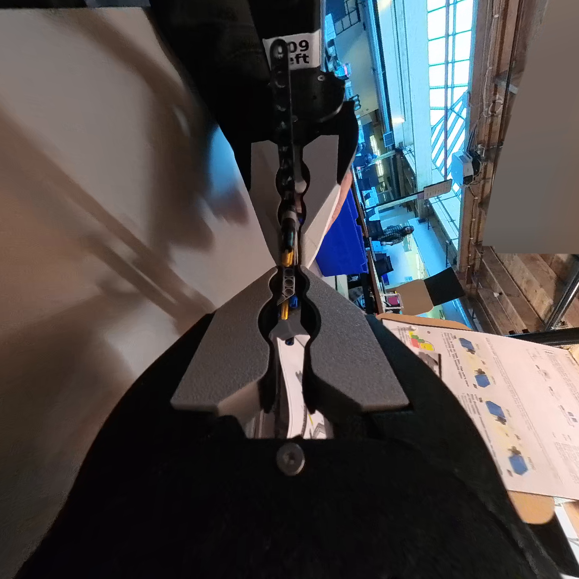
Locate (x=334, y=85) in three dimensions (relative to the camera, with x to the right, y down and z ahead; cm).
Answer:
(3.3, -15.0, 17.9)

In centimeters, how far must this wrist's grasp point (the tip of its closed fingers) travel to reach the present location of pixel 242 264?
11.9

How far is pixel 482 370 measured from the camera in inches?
18.93

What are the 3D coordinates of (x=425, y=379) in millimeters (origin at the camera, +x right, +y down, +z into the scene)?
(39, 26, 70)

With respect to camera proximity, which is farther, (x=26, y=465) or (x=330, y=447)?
(x=26, y=465)

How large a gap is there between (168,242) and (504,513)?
19.6 centimetres

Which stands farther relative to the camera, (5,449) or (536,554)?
(5,449)

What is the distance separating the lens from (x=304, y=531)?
0.041 metres

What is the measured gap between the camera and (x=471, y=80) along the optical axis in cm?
409.5

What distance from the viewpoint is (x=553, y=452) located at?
0.395m

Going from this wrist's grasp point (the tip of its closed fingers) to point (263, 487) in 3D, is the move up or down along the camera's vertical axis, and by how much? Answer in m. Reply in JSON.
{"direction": "down", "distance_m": 0.052}

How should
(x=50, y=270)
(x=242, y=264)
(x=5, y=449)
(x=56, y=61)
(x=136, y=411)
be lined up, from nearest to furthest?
(x=136, y=411), (x=5, y=449), (x=50, y=270), (x=56, y=61), (x=242, y=264)

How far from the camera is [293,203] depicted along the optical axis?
139mm

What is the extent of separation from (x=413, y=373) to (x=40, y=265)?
0.502ft

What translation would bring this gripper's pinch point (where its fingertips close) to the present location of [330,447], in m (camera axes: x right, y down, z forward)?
(0.009, 0.048, -0.101)

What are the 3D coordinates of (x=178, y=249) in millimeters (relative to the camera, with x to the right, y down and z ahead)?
(-83, -30, 182)

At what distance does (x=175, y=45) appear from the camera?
0.229 metres

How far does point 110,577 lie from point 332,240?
50.7 centimetres

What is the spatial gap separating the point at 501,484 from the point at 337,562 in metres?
0.038

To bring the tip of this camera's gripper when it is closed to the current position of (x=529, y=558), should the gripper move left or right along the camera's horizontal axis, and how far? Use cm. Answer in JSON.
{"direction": "right", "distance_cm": 4.0}

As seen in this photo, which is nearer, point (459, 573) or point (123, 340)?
point (459, 573)

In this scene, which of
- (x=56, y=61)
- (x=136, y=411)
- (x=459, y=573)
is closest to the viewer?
(x=459, y=573)

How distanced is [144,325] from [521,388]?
0.641 meters

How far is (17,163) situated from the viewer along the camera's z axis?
0.349 feet

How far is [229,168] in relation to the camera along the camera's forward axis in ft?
0.916

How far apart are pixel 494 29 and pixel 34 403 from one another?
5.923 metres

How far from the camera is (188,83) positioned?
9.53 inches
